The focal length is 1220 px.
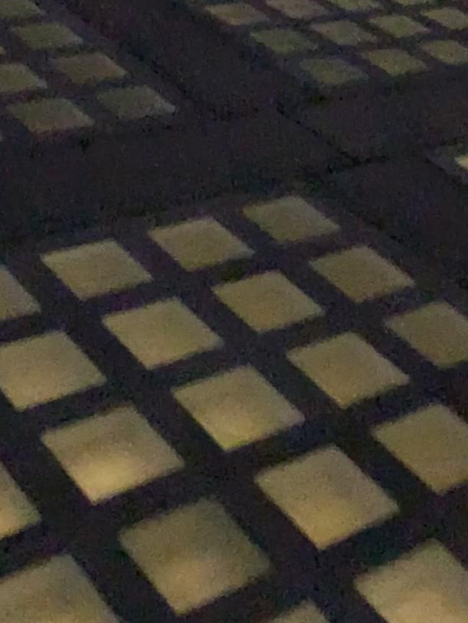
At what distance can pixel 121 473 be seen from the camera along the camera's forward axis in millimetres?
2121

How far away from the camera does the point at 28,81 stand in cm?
341

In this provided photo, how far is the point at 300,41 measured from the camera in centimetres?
394

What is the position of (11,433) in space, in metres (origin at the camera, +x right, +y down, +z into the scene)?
(-0.38, 0.21, 2.18)

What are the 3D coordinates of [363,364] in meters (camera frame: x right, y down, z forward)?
(0.26, 0.10, 2.47)

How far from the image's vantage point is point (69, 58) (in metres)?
3.58

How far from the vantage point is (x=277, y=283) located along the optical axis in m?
2.68

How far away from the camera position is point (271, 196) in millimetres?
3009

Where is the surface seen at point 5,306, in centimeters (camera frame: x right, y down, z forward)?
(-46, -1, 249)

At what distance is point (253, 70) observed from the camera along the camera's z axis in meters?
3.68

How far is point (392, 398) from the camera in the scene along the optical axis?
238 cm

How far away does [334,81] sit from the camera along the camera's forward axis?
3.68 m
